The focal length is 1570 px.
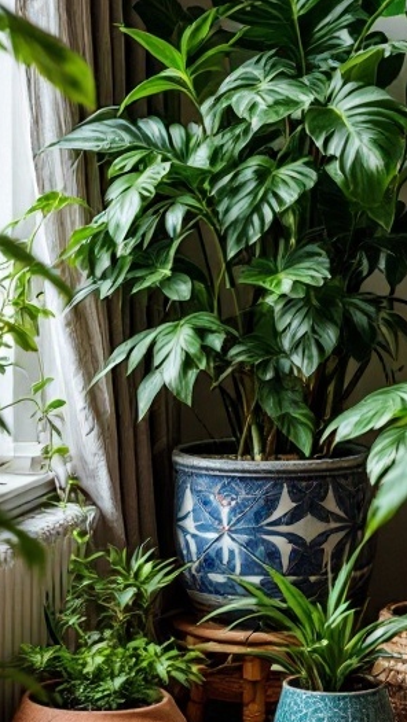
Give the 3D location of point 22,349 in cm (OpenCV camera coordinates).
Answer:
(-35, -2, 302)

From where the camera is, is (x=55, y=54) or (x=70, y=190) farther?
(x=70, y=190)

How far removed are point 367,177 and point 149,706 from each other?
3.31 ft

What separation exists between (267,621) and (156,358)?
2.00 ft

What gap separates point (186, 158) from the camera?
3.09m

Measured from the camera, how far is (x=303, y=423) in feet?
10.2

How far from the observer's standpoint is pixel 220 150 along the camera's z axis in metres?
3.02

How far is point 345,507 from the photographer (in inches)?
126

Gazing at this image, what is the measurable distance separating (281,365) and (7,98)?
2.52 feet

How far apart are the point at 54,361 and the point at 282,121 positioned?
2.31ft

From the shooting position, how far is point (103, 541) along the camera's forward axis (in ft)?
10.6

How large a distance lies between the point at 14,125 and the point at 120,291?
1.38ft

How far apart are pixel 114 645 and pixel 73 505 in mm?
348

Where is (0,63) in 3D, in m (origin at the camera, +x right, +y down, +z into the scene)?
(-0.41, -0.60, 3.14)

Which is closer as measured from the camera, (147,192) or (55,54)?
(55,54)

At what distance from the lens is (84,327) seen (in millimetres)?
3162

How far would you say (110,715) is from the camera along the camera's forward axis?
2644 millimetres

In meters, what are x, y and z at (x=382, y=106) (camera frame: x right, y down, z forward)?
(0.34, -0.48, 2.94)

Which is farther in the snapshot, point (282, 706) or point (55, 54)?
point (282, 706)

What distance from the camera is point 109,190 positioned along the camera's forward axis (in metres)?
3.03

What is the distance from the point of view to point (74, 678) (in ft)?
9.10
